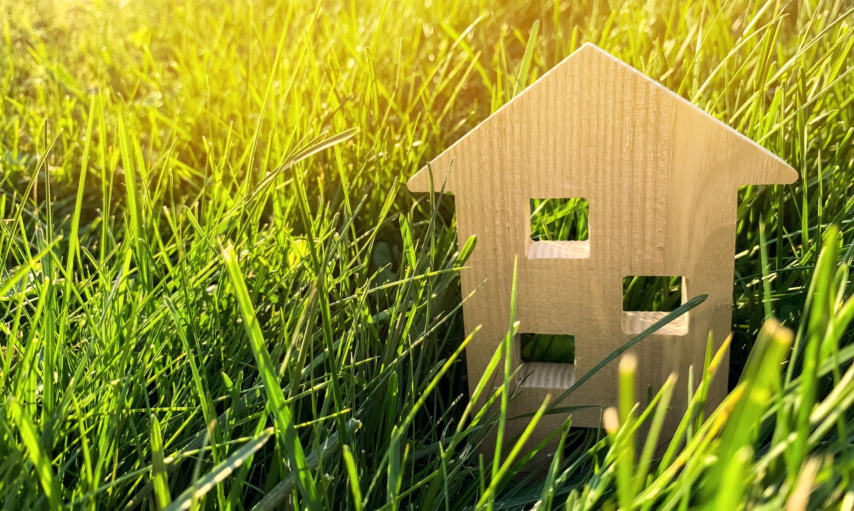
the small wooden house z-depth: 253 mm
lens-to-house roof @ (745, 155) distance: 236 mm
distance camera to the surface at (640, 144): 244 mm
d(the small wooden house @ (630, 226), the surface at (533, 270)): 32 mm
Distance (the surface at (640, 144), the house roof @ (745, 155)): 28 mm
point-to-point distance the surface at (674, 360)–the surface at (608, 156): 66 mm
the surface at (674, 360) z-depth: 263 mm
the surface at (533, 270) camera depth: 265 mm
